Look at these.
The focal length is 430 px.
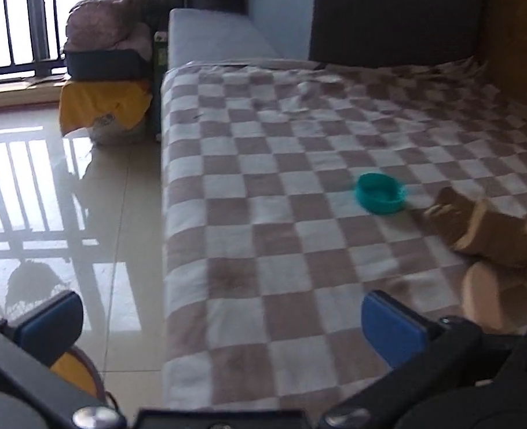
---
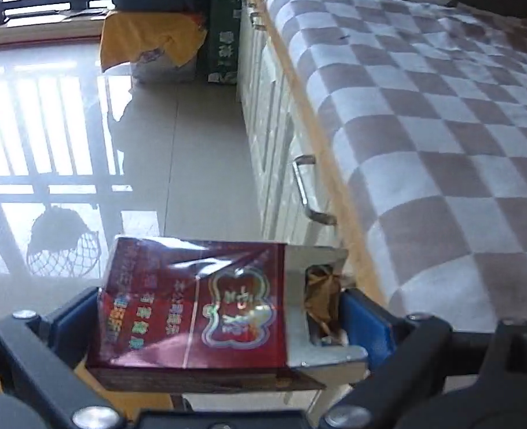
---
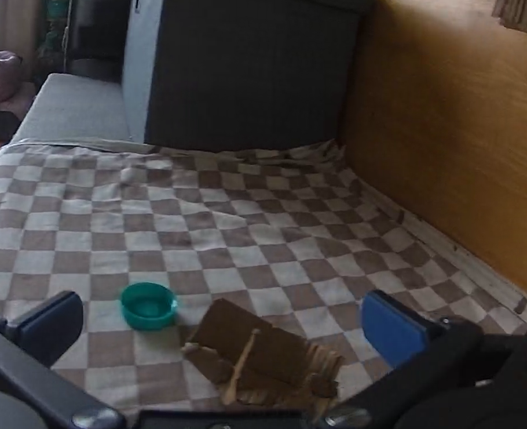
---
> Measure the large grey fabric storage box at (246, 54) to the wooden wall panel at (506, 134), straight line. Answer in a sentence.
The vector from the large grey fabric storage box at (246, 54) to the wooden wall panel at (506, 134) has a length of 0.421 m.
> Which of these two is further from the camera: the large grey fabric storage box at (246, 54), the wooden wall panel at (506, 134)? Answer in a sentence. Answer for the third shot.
From the camera's viewpoint, the farther of the large grey fabric storage box at (246, 54) and the wooden wall panel at (506, 134) is the large grey fabric storage box.
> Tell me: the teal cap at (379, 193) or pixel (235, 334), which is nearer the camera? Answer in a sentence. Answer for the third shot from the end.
The teal cap at (379, 193) and pixel (235, 334) differ in depth, and the closer of them is pixel (235, 334).
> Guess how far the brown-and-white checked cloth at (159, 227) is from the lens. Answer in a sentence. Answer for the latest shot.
The camera sees the brown-and-white checked cloth at (159, 227) at a depth of 0.509 m.
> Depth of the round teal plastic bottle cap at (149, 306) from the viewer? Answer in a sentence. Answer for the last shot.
Measured from the camera, the round teal plastic bottle cap at (149, 306) is 0.371 m away.
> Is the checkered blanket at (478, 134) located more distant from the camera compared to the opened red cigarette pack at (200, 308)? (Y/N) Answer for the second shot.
Y
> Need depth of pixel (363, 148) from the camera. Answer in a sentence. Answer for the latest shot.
From the look of it, pixel (363, 148) is 0.753 m from the camera.
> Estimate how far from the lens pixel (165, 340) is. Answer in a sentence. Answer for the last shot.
The distance from the camera to pixel (165, 340) is 0.346 m.
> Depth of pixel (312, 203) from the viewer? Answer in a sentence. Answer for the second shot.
Measured from the camera, pixel (312, 203) is 0.445 m away.
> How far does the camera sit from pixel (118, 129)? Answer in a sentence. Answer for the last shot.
The range from the camera to pixel (118, 129) is 0.847 m.
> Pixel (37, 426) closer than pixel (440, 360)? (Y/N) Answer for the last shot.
Y
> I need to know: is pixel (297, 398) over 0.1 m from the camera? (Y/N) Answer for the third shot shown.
Y
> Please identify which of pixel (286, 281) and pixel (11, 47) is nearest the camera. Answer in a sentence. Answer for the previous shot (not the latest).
From the camera's viewpoint, the closer of pixel (286, 281) and pixel (11, 47) is pixel (286, 281).
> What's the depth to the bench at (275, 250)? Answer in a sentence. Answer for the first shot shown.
The distance from the camera to the bench at (275, 250) is 0.343 m.
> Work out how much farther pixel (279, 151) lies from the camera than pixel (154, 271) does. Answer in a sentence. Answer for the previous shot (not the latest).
The camera's distance to pixel (279, 151) is greater than its distance to pixel (154, 271) by 0.542 m.
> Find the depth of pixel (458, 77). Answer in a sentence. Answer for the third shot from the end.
The distance from the camera to pixel (458, 77) comes out to 0.747 m.
